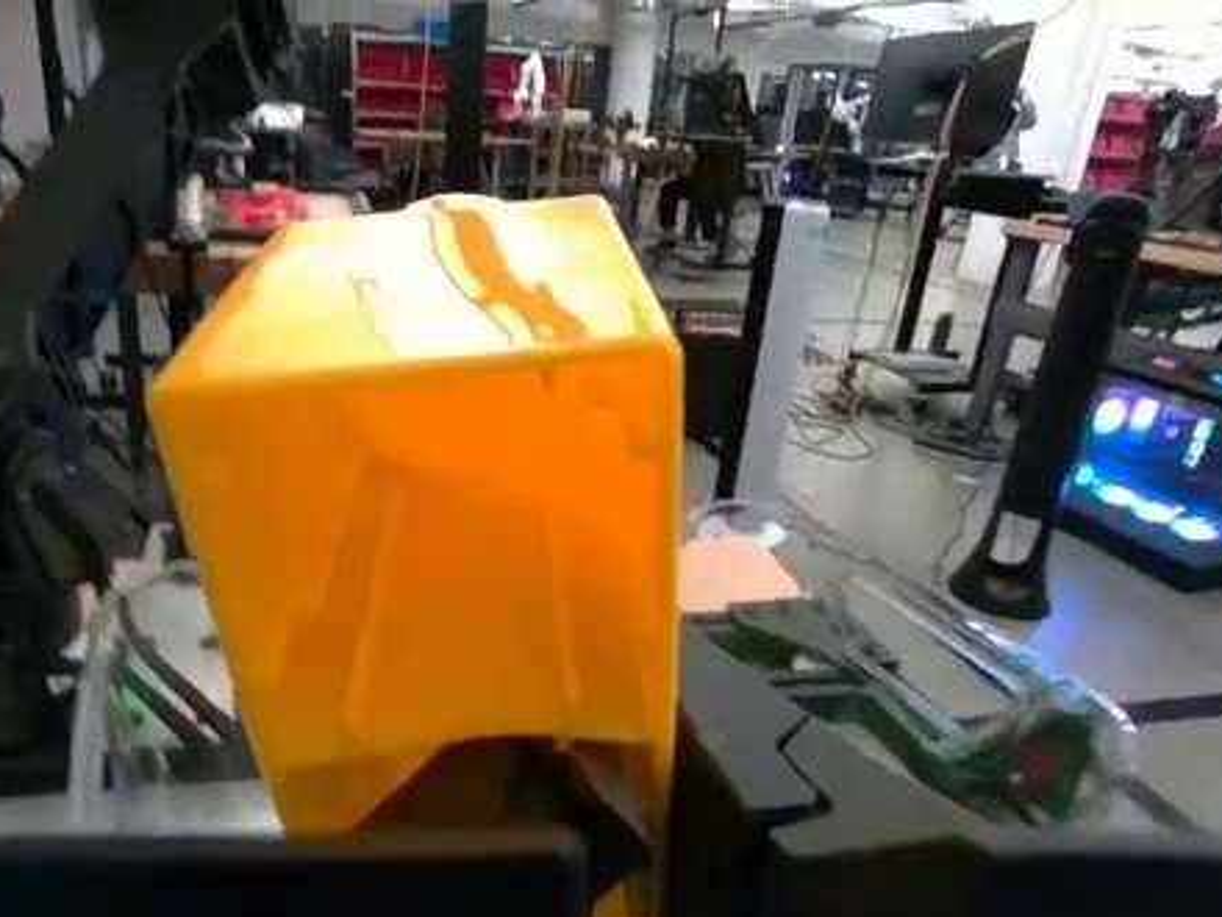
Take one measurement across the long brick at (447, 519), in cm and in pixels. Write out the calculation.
True span ≈ 3.6 cm
Endpoints: (181, 519), (679, 519)
Span in pixels = 679 - 181 = 498 px
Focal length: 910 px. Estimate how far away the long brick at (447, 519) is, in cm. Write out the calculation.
Depth = focal length * true span / span in pixels = 910 * 3.6 / 498 = 6.6 cm
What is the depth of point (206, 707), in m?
0.349
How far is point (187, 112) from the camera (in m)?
0.387
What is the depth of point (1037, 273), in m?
3.185
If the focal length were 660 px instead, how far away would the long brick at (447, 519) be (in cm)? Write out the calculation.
Depth = focal length * true span / span in pixels = 660 * 3.6 / 498 = 4.8 cm
